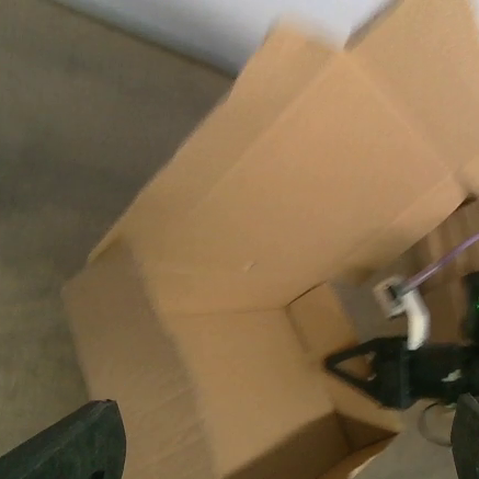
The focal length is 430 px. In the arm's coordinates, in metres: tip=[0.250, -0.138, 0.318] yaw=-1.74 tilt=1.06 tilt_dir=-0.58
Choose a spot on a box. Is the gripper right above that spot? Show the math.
Box: pixel (337, 154)
Going straight down, the gripper lands at: (50, 475)
Error right in the image ≈ 0.091 m
Error up in the image ≈ 0.182 m
Image right, in the arm's axes = (cos(yaw), sin(yaw)) = (cos(-1.74), sin(-1.74)) = (-0.168, -0.986)
Image up, in the arm's axes = (-sin(yaw), cos(yaw)) = (0.986, -0.168)
Move = error right × image right + error up × image up = 0.091 × (-0.168, -0.986) + 0.182 × (0.986, -0.168) = (0.164, -0.120) m
Goal = tip + move = (0.250, -0.138) + (0.164, -0.120) = (0.414, -0.258) m
Distance to move = √(0.164² + (-0.120)²) = 0.203 m
Lined up (within 0.02 m)? 0.203 ≥ 0.02, so no
